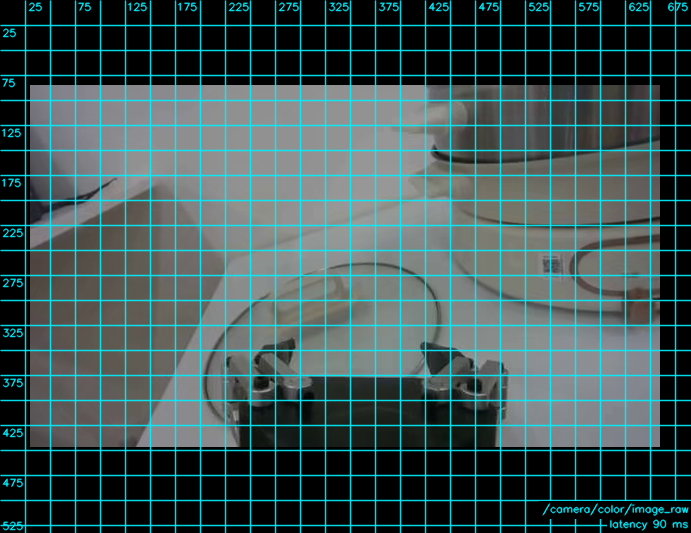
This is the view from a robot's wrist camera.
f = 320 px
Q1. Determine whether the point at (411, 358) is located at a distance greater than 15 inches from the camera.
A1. No

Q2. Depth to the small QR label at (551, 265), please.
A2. Approximately 10.8 inches

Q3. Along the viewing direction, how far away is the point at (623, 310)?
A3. Approximately 10.3 inches

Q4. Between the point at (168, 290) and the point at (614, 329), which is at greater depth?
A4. The point at (168, 290)

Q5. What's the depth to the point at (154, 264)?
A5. Approximately 27.1 inches

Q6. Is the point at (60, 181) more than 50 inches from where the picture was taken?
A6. No

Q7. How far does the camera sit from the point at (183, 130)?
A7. Approximately 22.9 inches

